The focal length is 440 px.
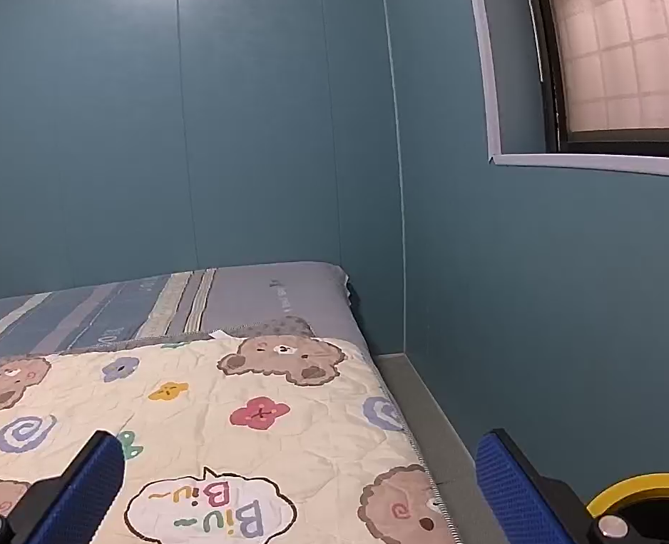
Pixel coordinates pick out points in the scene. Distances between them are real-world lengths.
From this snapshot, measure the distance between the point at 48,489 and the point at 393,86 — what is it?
183.7 centimetres

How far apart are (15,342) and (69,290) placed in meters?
0.617

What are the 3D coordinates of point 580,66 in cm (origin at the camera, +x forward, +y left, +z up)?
(81.9, -57.1, 48.1)

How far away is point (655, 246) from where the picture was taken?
0.497 meters

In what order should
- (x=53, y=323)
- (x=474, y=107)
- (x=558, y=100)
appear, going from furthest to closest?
(x=53, y=323), (x=474, y=107), (x=558, y=100)

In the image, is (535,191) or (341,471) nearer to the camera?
(341,471)

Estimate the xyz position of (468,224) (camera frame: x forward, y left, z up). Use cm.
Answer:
(117.3, -37.2, 13.4)

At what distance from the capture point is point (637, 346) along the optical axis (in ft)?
1.775

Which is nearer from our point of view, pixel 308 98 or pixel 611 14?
pixel 611 14

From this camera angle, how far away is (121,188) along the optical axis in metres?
1.651

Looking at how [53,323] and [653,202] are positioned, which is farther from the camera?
[53,323]

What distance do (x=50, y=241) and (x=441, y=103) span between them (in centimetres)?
167.0

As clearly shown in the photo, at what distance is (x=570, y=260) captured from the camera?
2.357 ft

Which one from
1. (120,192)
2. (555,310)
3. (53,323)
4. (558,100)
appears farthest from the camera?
(120,192)

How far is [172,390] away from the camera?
0.668 m

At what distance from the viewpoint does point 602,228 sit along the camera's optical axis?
618 mm

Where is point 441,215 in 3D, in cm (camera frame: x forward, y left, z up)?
(138.5, -34.7, 18.3)

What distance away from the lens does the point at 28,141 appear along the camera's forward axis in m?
1.534

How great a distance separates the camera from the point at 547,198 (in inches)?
30.58

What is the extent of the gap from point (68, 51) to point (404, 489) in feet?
6.590

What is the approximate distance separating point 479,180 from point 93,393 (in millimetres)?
999

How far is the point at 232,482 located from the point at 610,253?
645mm

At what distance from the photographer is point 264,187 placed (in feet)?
5.667
